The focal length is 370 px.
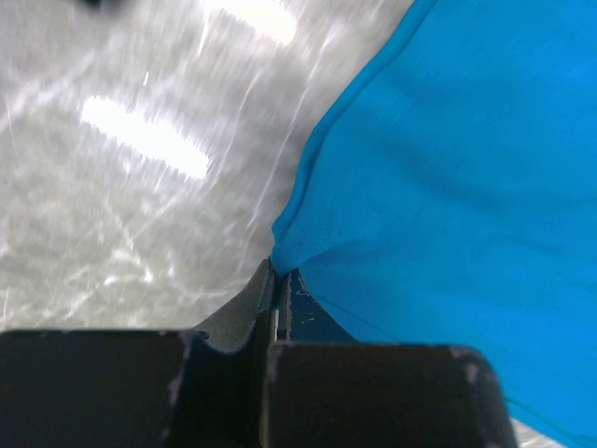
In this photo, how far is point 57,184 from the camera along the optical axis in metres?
0.16

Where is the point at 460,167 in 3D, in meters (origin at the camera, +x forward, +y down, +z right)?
(0.177, -0.029, 0.079)

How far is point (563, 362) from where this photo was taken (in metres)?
0.23

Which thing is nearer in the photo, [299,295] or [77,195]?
[299,295]

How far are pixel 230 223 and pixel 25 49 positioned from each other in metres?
0.11

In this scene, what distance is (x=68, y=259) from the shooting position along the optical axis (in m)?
0.18

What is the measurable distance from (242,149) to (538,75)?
0.456 ft

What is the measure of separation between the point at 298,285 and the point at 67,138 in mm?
122

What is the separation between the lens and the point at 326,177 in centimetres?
17.1

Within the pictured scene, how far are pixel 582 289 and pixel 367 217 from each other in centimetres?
14.1

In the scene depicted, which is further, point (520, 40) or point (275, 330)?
point (520, 40)

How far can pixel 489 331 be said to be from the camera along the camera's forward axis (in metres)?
0.21

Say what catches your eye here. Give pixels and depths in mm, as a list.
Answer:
- teal t-shirt [448,187]: 180 mm

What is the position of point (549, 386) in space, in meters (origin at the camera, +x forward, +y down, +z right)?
(0.235, 0.104, 0.164)

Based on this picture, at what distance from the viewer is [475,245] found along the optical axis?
0.634ft

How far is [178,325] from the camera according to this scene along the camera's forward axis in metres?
0.20

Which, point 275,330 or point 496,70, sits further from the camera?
point 496,70

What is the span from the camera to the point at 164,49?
14.8 cm
